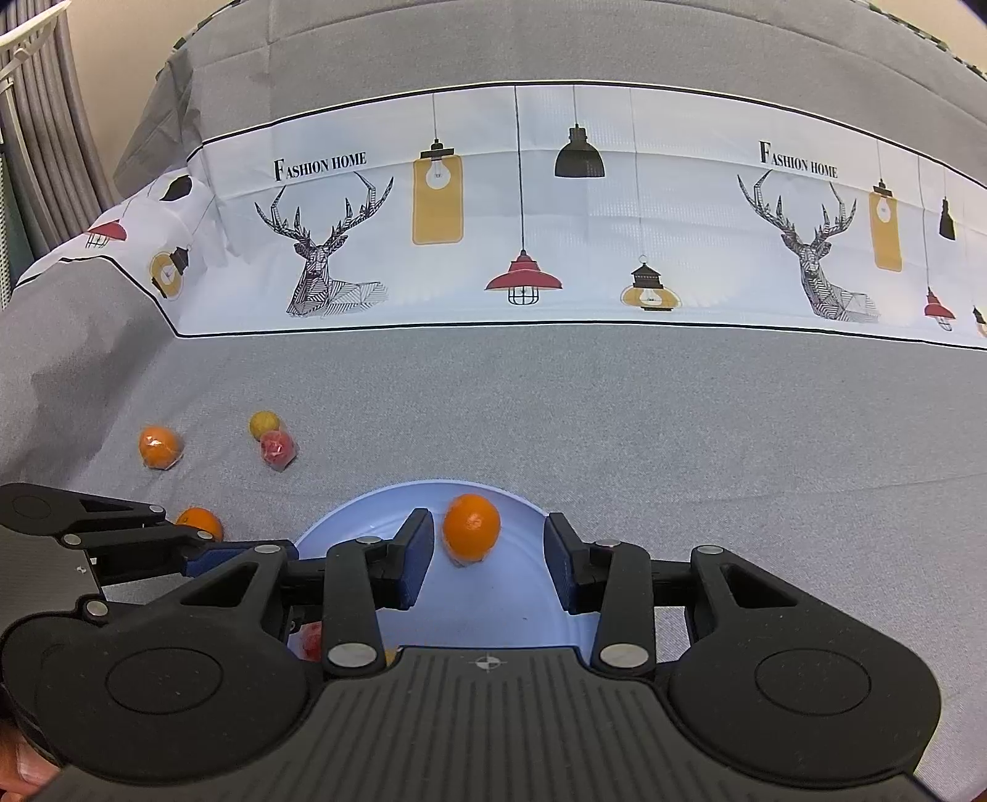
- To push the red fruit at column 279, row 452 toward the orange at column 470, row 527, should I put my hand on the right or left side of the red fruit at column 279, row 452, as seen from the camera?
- left
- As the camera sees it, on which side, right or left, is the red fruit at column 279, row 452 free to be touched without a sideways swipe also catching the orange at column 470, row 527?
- left
